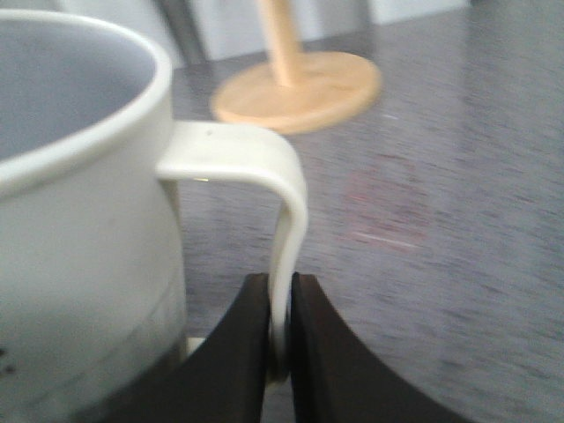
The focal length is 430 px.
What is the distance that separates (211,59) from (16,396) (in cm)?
45.9

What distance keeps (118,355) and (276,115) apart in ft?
0.783

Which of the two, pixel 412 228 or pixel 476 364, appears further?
pixel 412 228

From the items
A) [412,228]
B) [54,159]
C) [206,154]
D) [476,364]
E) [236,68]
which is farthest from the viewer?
[236,68]

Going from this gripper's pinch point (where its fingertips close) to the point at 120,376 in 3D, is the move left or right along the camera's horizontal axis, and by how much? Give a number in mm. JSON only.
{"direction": "left", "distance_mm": 36}

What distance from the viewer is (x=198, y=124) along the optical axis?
0.294ft

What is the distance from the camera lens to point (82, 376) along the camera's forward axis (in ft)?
0.275

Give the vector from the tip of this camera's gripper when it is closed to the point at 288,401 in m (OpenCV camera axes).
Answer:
(0.000, 0.035, 0.029)

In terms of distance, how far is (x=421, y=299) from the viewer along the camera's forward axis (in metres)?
0.168

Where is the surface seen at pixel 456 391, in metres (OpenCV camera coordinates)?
(0.056, 0.060, 0.137)

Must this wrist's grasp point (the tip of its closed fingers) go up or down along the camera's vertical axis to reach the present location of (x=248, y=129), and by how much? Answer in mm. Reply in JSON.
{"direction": "up", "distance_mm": 47}

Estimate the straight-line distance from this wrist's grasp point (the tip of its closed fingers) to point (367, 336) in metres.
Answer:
0.055

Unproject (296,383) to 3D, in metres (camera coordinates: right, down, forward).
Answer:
(0.004, 0.038, 0.090)

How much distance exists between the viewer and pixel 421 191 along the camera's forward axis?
0.221m

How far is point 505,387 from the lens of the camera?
0.135 meters

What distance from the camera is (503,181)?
0.702ft

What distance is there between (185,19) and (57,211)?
470mm

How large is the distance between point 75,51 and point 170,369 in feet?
0.262

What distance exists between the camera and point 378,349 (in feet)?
0.505

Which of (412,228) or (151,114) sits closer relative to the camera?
(151,114)

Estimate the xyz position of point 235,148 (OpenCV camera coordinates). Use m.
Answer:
(-0.008, -0.010, 0.084)

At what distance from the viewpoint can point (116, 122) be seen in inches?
2.62

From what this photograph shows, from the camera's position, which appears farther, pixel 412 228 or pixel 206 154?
pixel 412 228

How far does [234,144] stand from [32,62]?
0.195 ft

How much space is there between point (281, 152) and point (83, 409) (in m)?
0.065

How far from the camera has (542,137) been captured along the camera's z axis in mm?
238

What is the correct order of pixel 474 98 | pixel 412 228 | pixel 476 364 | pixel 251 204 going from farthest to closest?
pixel 474 98
pixel 251 204
pixel 412 228
pixel 476 364
